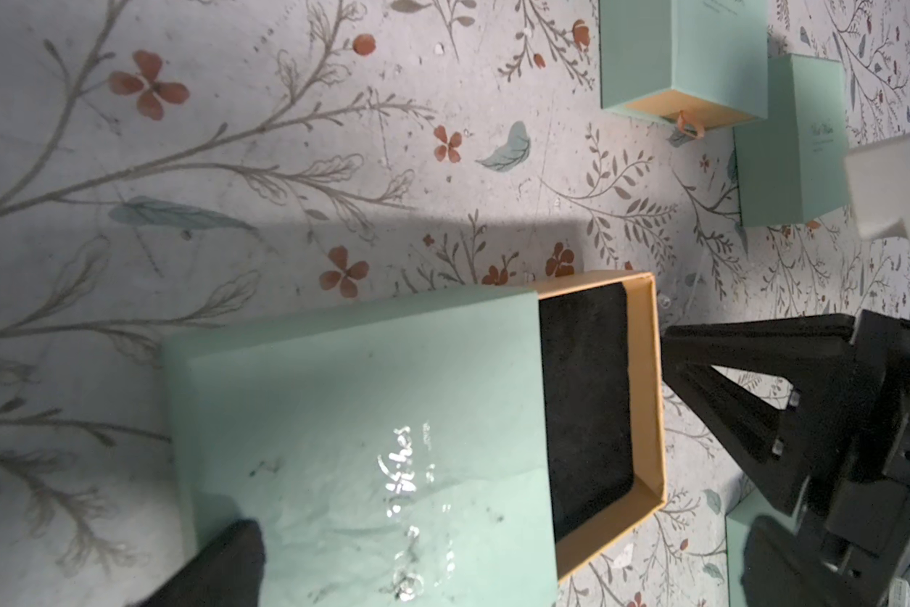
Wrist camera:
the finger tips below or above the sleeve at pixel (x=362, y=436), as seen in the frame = below
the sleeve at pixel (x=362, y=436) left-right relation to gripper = left
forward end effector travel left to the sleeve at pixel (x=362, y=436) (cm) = 1.3
